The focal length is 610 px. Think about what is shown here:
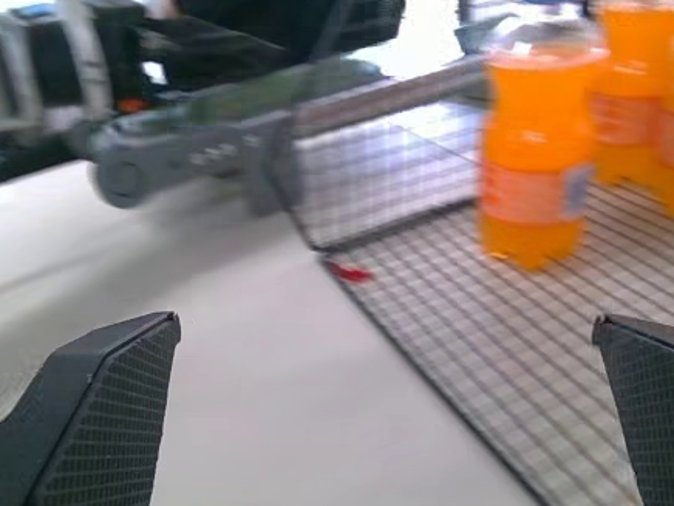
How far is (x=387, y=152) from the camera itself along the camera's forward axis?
0.517 m

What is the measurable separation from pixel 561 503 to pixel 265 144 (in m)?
0.298

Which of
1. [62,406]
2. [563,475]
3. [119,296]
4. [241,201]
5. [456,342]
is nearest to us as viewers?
[62,406]

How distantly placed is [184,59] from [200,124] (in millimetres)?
41

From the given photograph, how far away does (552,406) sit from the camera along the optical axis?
26.5 cm

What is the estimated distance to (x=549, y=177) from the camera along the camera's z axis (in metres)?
0.322

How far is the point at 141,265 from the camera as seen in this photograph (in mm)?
411

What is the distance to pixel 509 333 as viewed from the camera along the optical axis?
311 millimetres

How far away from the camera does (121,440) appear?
0.073 m

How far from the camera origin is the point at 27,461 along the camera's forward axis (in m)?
0.058

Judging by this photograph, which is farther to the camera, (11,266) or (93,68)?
(11,266)

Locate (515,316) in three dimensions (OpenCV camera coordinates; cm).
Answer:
(9.5, 3.4, 32.3)

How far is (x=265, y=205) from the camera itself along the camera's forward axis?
0.444 meters

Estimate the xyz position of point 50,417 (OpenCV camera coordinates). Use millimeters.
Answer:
(-31, 18, 63)

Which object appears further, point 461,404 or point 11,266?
point 11,266

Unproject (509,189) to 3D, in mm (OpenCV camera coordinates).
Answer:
(93, -34, 332)

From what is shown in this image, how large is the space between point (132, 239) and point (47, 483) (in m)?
0.407

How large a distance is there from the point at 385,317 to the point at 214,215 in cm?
18.4

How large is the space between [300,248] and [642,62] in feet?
0.790

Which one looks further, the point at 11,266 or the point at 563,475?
the point at 11,266

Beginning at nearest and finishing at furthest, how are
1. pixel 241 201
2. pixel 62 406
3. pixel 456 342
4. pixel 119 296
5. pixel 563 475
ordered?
pixel 62 406 < pixel 563 475 < pixel 456 342 < pixel 119 296 < pixel 241 201

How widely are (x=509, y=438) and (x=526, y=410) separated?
0.019m

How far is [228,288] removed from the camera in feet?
1.227
